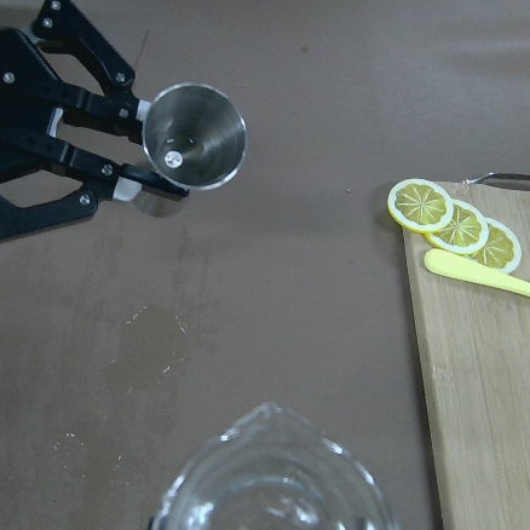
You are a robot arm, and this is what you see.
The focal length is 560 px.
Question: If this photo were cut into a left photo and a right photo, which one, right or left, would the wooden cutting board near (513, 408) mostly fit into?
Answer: Right.

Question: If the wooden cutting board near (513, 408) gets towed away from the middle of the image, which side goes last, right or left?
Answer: Left.

